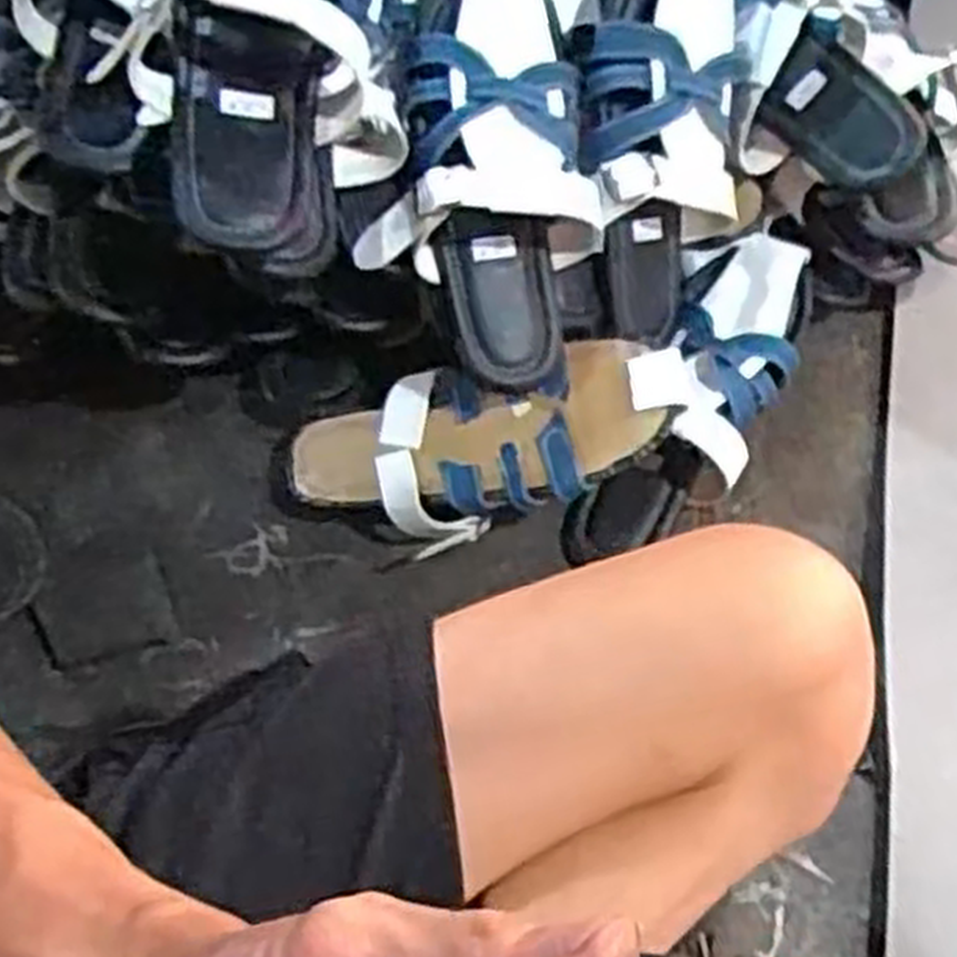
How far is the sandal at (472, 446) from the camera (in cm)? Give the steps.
Edges: (277, 482), (640, 352)
Actual span ≈ 22.8 cm
Span in the image = √((640 - 277)² + (482 - 352)²) = 386 px
Focal length ≈ 1190 px
Depth = focal length · actual span / span in the image = 1190 · 22.8 / 386 = 70.3 cm
